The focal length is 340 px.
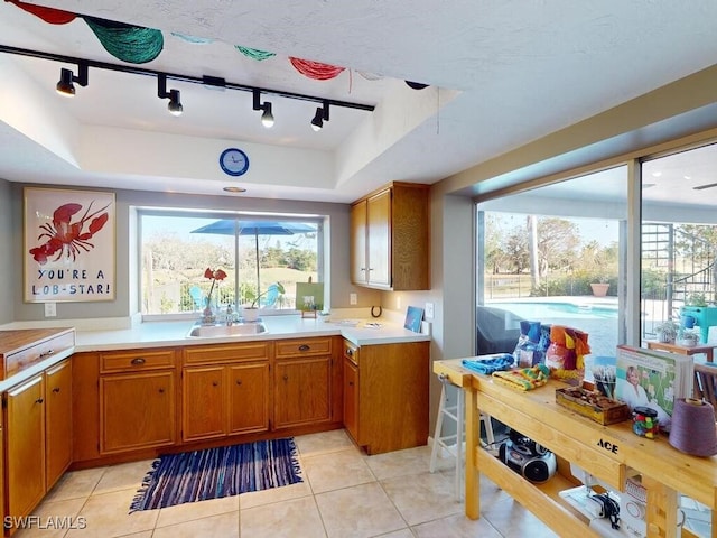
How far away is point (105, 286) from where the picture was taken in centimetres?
289

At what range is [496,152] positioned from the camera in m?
2.06

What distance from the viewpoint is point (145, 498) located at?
2135 millimetres

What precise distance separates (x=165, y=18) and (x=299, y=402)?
104 inches

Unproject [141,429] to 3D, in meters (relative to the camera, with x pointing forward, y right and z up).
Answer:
(2.51, -1.58, -1.17)

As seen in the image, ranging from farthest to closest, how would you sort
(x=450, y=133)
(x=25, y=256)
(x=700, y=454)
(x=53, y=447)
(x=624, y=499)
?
(x=25, y=256) > (x=53, y=447) > (x=450, y=133) > (x=624, y=499) > (x=700, y=454)

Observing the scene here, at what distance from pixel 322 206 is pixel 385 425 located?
2110 millimetres

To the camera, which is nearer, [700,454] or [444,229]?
[700,454]

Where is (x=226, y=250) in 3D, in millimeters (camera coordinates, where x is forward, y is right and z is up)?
(3449, -1317, 185)

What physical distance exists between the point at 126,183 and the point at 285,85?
5.50 ft

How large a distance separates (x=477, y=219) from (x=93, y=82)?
263cm

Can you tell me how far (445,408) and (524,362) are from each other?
0.75 meters

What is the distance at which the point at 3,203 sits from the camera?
2.58 meters

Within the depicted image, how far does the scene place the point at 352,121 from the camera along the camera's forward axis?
2357 millimetres

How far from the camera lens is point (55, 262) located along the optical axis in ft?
9.07

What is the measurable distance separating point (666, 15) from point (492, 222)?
5.82ft

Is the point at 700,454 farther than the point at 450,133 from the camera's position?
No

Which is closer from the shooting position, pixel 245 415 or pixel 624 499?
pixel 624 499

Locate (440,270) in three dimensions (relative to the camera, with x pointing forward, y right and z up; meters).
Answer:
(2.66, 0.64, -0.01)

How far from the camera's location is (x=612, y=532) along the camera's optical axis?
1380mm

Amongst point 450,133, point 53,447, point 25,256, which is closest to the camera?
point 450,133

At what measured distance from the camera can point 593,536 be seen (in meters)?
1.33

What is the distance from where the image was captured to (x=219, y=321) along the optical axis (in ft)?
10.4
